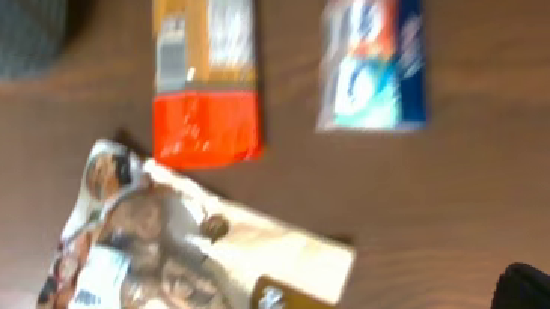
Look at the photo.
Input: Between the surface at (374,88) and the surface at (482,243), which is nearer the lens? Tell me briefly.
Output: The closer one is the surface at (374,88).
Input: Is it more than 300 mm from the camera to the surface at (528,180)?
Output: Yes.
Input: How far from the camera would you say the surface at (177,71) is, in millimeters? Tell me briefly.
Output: Approximately 388 mm.
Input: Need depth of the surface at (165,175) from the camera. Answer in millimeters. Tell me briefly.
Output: The depth is 407 mm.
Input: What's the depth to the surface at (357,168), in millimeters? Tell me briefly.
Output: 427 mm or so.
